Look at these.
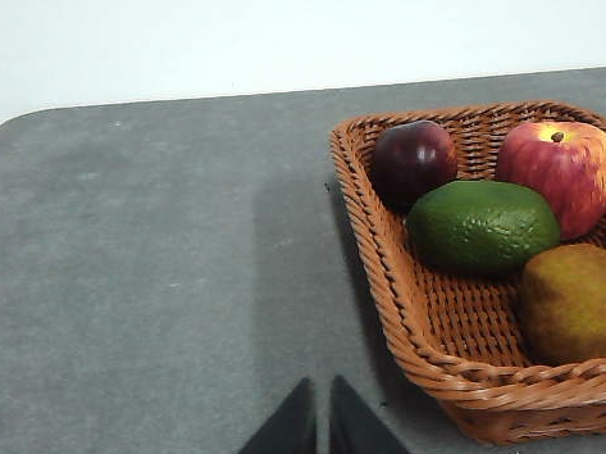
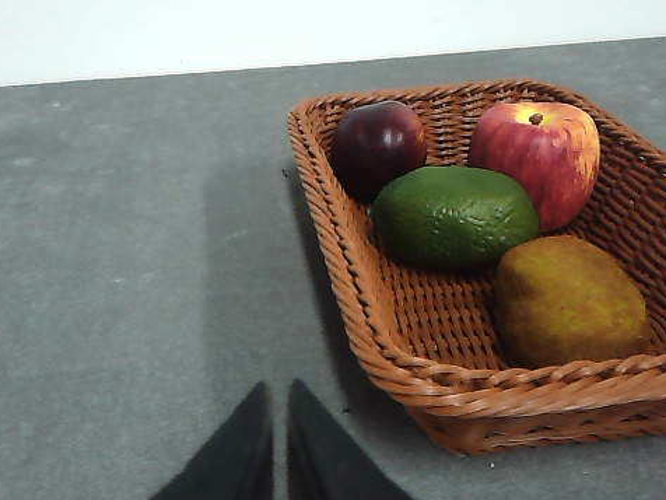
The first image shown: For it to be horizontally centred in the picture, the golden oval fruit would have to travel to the left.
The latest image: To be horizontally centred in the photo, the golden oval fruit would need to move left.
